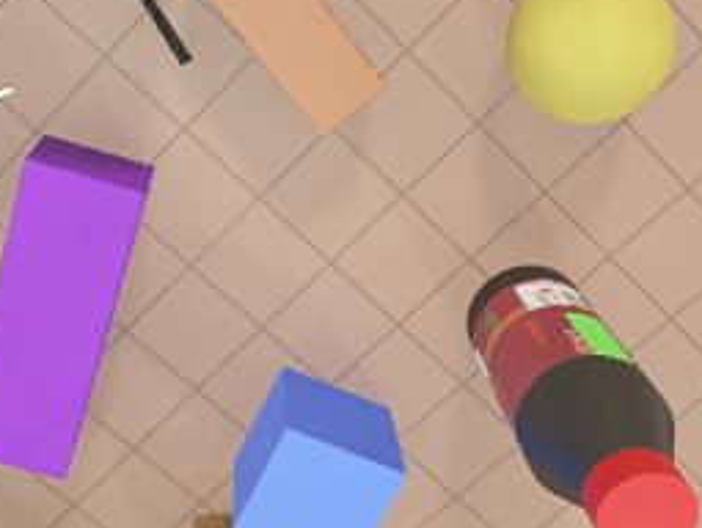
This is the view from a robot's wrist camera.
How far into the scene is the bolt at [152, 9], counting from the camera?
Roughly 35.7cm
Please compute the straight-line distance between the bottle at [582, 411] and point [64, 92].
Roughly 21.9cm
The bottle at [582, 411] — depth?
Roughly 31.9cm
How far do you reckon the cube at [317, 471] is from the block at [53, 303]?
Roughly 11.9cm
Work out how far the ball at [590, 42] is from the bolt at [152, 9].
Roughly 15.4cm
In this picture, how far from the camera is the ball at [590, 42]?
Roughly 32.8cm
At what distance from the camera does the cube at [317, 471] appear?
Roughly 38.3cm
